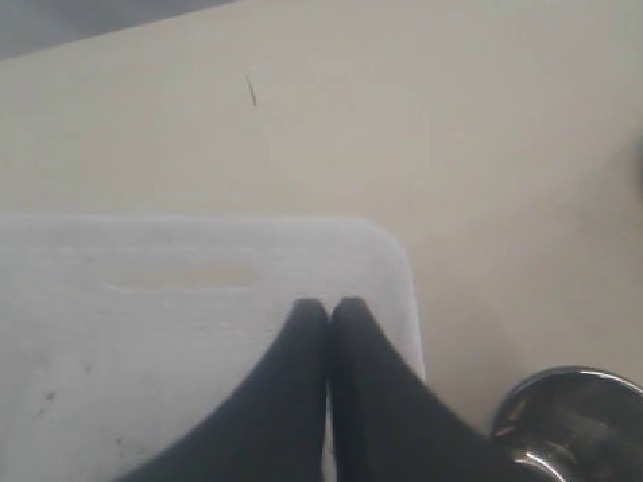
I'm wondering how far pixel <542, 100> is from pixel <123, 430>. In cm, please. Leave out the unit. 27.4
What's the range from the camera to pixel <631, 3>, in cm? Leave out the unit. 42.1
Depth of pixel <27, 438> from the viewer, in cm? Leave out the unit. 25.8
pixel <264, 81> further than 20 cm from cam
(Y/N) Y.
